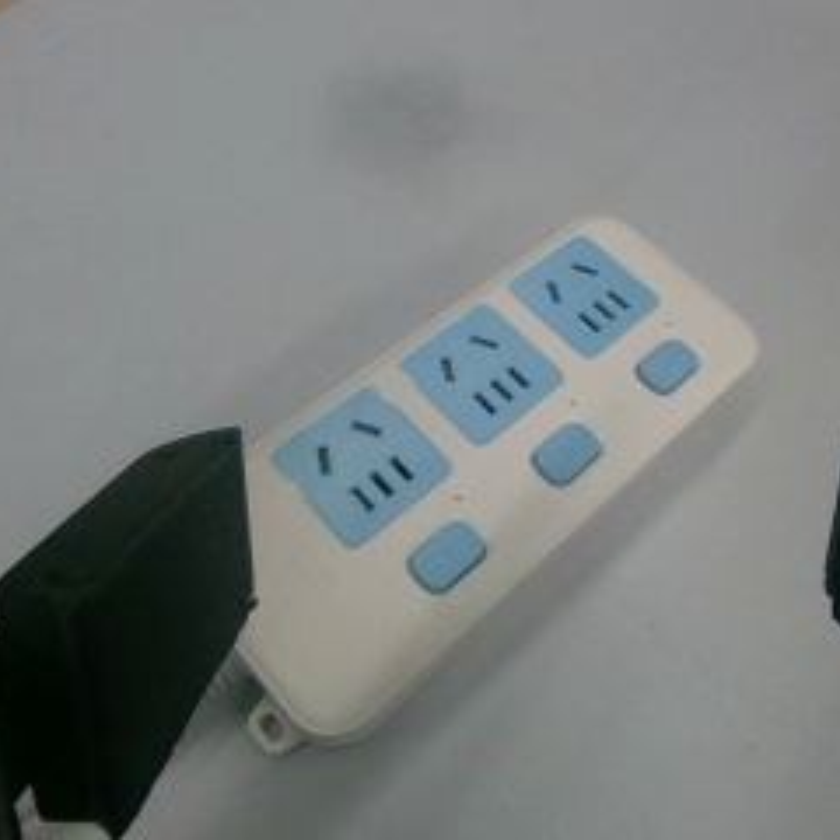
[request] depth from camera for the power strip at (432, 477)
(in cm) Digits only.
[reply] 19.4
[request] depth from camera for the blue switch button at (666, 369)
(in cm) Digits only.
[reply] 21.4
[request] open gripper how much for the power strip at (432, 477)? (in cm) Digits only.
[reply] 6.9
